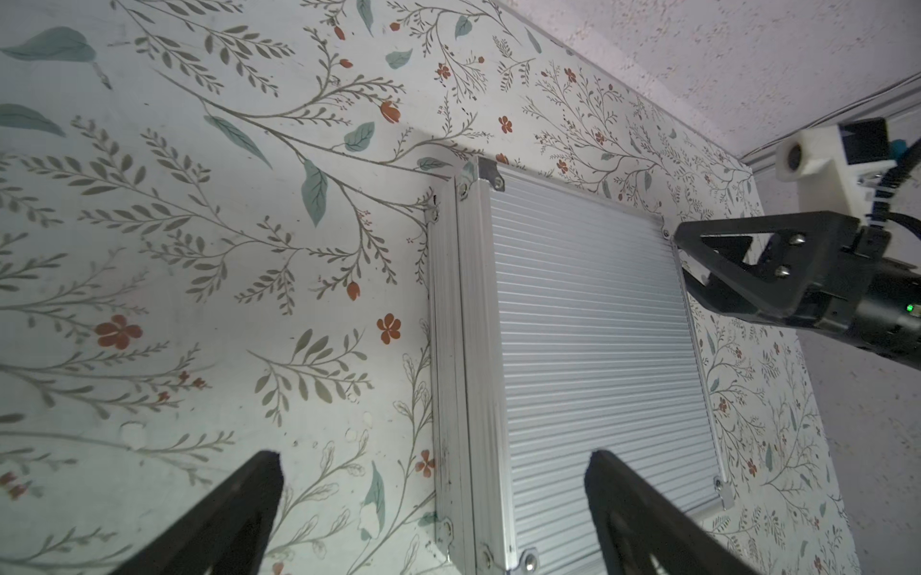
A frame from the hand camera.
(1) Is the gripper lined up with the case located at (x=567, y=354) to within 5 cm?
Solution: No
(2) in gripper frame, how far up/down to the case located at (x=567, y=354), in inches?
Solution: 1.1 in down
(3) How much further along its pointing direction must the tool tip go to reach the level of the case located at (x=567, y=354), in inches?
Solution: Around 3.4 in
